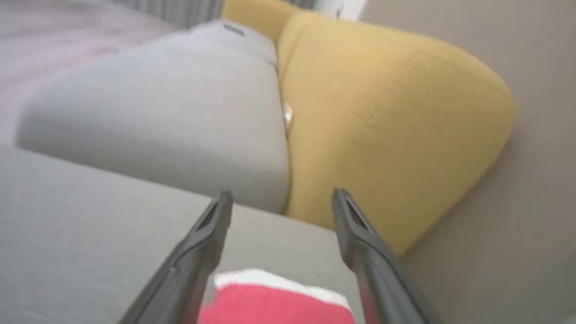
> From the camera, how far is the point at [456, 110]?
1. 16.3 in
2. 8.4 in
1.
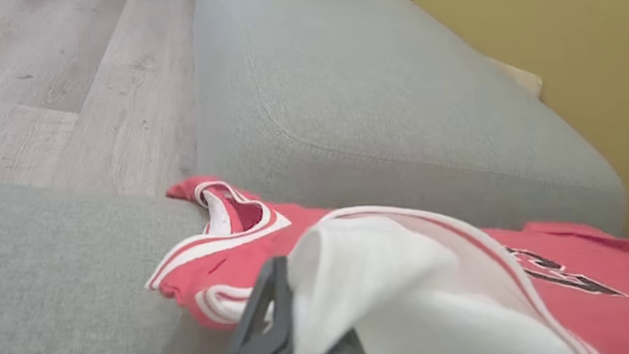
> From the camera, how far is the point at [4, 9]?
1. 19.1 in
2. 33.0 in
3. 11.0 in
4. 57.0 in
4.
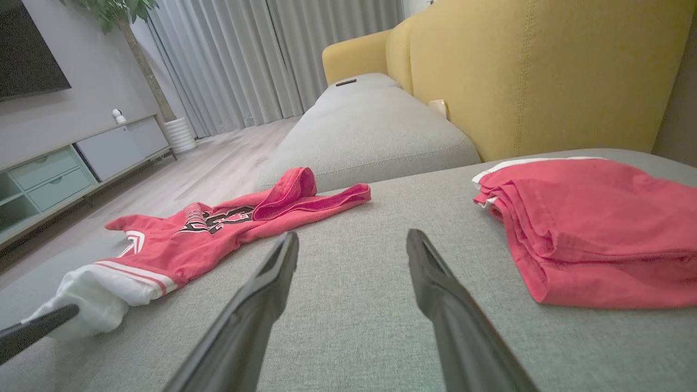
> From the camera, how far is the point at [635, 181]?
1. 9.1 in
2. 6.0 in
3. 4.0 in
1.
